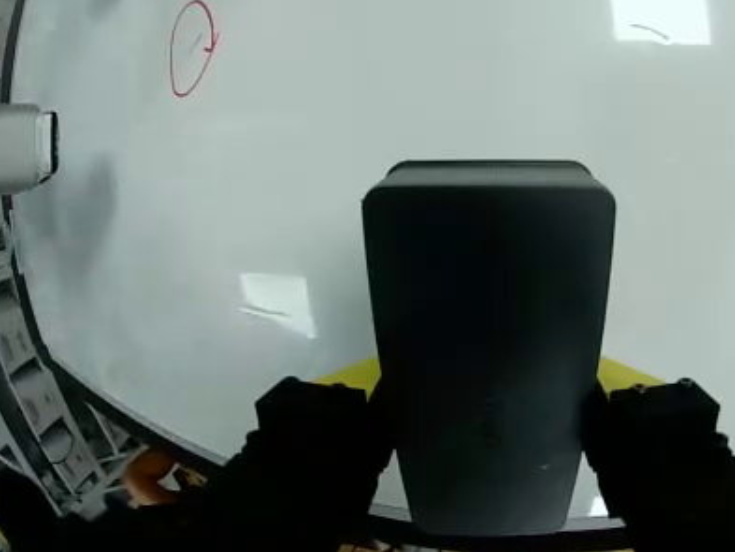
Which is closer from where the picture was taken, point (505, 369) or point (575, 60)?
point (505, 369)

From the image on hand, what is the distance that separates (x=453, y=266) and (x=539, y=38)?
0.378 ft

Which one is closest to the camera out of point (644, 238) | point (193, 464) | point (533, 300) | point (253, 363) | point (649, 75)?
point (533, 300)

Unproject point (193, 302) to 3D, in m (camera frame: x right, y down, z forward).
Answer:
(-0.120, 0.021, 0.251)

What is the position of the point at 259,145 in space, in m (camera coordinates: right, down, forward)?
(-0.059, -0.064, 0.191)

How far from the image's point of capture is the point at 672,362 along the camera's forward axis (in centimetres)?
14.3

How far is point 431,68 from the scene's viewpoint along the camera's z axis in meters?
0.15

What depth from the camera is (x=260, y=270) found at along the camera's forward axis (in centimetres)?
21.5

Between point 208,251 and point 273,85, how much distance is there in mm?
106

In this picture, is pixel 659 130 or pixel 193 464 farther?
pixel 193 464

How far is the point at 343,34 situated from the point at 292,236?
0.330ft

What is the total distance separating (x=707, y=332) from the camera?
132 millimetres

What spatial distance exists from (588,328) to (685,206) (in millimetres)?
103

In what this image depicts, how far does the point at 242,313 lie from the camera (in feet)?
0.76

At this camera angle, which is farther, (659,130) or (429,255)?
(659,130)

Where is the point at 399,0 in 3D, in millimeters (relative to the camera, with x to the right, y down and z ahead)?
(7, -118, 142)

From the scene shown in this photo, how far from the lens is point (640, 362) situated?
149mm

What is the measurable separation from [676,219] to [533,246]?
0.11m

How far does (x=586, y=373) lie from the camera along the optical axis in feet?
0.25

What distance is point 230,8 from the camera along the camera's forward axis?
177mm

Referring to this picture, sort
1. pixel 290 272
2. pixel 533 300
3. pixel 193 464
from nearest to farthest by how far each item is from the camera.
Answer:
1. pixel 533 300
2. pixel 290 272
3. pixel 193 464

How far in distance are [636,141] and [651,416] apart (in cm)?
11.4

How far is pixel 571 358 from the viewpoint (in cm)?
7.5
